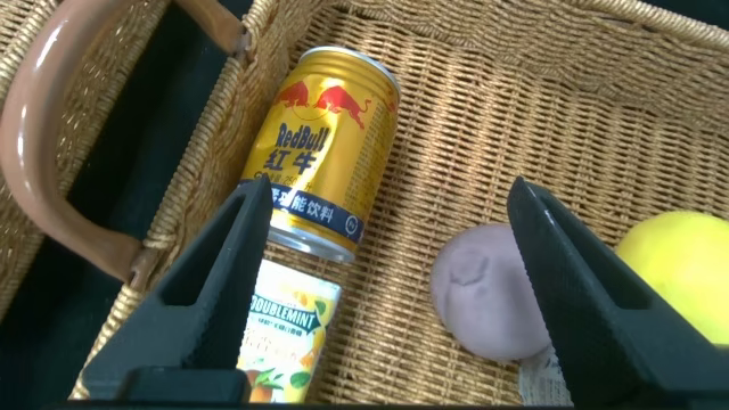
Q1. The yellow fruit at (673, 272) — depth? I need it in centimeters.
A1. The depth is 17.6 centimeters.

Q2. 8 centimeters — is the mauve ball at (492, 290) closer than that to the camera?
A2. No

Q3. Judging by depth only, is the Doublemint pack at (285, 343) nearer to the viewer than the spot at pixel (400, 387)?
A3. Yes

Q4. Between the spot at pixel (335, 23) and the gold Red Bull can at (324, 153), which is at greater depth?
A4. The more distant is the spot at pixel (335, 23).

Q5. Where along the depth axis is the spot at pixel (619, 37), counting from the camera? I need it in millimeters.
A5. It's about 210 millimeters away.

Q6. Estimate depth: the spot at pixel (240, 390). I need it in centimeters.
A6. Roughly 6.5 centimeters.

